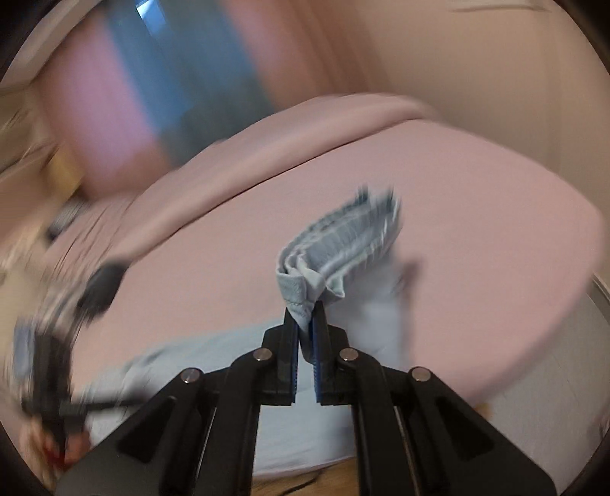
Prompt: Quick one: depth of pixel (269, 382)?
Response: Approximately 7.7 centimetres.

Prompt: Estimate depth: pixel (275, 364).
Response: Approximately 8.4 centimetres.

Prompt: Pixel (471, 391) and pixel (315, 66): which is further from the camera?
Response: Pixel (315, 66).

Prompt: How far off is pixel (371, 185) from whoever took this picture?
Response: Approximately 44.0 centimetres.

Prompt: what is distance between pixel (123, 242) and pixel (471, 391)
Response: Approximately 104.8 centimetres.

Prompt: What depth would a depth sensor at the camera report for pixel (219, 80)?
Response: Approximately 105.8 centimetres.

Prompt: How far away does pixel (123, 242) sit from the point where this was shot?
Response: Approximately 71.1 centimetres.

